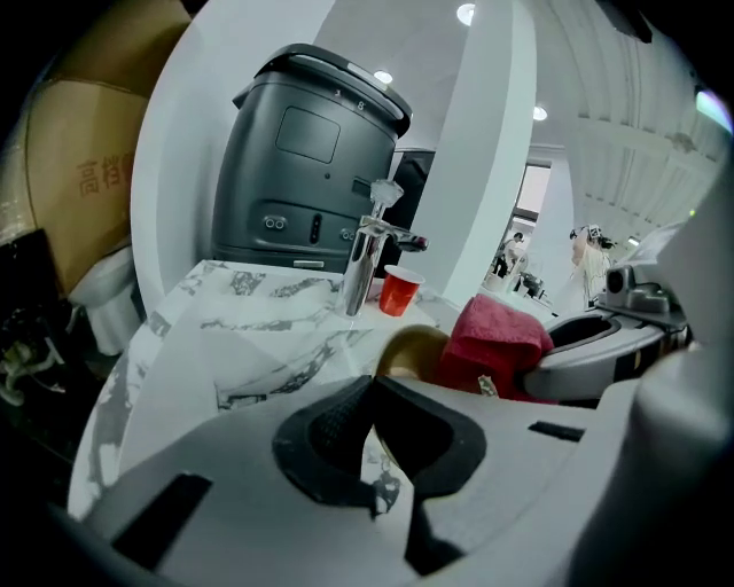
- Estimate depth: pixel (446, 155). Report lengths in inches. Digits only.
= 18.0
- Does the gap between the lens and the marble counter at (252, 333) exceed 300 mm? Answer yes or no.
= no
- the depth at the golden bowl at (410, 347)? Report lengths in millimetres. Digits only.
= 164
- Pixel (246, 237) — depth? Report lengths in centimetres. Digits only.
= 39.5
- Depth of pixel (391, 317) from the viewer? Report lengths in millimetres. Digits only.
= 307
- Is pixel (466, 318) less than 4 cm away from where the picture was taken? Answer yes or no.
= no
